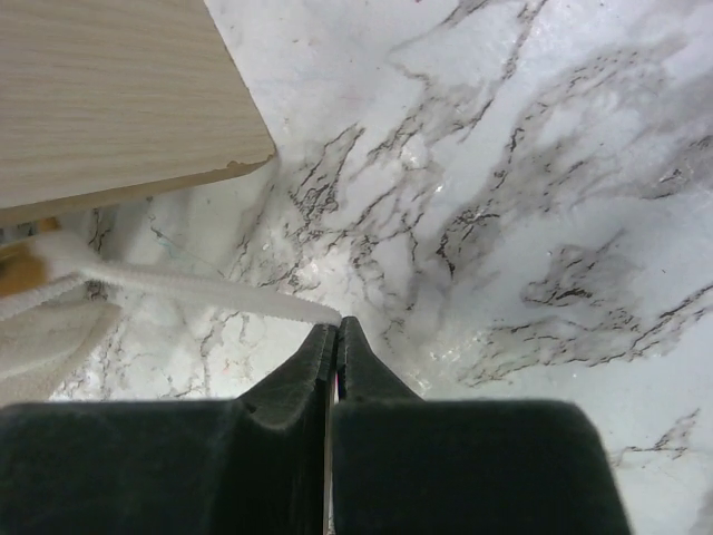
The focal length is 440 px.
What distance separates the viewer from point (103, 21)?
11.3 cm

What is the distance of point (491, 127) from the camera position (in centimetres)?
13.3

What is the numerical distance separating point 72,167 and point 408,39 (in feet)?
0.328

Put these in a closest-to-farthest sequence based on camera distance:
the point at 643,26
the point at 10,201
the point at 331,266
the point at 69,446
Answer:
the point at 69,446 < the point at 10,201 < the point at 643,26 < the point at 331,266

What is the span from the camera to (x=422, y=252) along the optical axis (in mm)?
154

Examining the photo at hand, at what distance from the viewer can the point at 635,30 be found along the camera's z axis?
0.369 feet

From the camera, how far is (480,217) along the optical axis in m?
0.143

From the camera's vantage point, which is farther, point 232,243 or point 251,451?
point 232,243

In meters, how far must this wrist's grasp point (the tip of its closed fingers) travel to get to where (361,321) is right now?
0.025

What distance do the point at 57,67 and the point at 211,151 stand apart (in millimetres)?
43

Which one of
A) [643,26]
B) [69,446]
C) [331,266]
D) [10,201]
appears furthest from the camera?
[331,266]

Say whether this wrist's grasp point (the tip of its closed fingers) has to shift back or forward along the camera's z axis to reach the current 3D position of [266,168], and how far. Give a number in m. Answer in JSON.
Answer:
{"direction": "forward", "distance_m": 0.018}

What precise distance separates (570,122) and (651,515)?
0.139m

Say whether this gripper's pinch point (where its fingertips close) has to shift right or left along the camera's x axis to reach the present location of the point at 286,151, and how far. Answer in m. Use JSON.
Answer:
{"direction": "left", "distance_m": 0.021}

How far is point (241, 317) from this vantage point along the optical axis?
0.196 metres

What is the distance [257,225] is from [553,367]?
0.123 metres

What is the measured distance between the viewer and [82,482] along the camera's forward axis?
3.0 cm

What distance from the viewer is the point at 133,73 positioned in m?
0.115

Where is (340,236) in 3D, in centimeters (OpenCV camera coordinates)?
(-0.7, -1.3, 16.5)

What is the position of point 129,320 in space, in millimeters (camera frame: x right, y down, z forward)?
(-121, 26, 228)

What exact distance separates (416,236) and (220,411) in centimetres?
12.5

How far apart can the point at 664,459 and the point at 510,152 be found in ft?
0.378

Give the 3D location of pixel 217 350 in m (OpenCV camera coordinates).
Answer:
(-0.068, 0.038, 0.209)

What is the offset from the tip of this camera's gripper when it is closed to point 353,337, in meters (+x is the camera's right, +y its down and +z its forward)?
(0.004, -0.001, -0.027)

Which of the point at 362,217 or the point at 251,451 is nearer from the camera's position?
the point at 251,451

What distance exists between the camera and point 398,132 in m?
0.144
